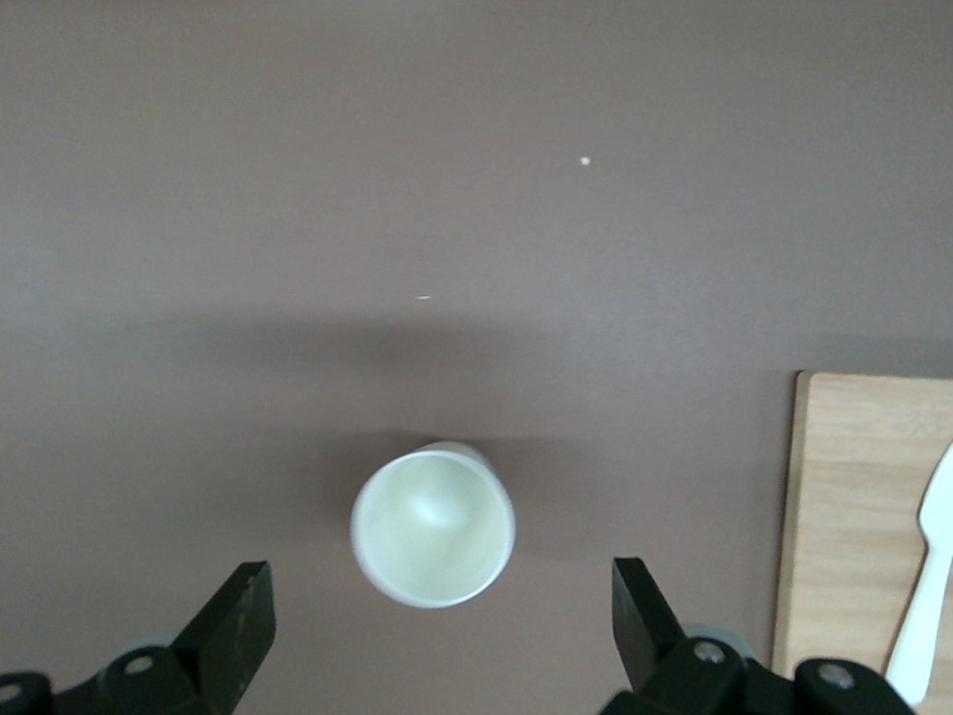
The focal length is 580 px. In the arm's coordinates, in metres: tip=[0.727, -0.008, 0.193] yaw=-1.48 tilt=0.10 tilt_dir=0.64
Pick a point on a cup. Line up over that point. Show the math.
Cup: pixel (432, 517)
Going straight down, the gripper lands at: (476, 450)
Gap right in the picture ≈ -0.028 m
Gap up in the picture ≈ -0.042 m
Picture right, in the arm's axes = (cos(yaw), sin(yaw)) = (cos(-1.48), sin(-1.48)) = (0.091, -0.996)
Picture up, in the arm's axes = (-sin(yaw), cos(yaw)) = (0.996, 0.091)
Move = gap right × picture right + gap up × picture up = -0.028 × (0.091, -0.996) + (-0.042) × (0.996, 0.091) = (-0.044, 0.024) m
Target = tip + move = (0.727, -0.008) + (-0.044, 0.024) = (0.683, 0.016) m
Length of the move = √((-0.044)² + 0.024²) = 0.050 m
Lined up already (within 0.02 m)? 0.050 ≥ 0.02, so no
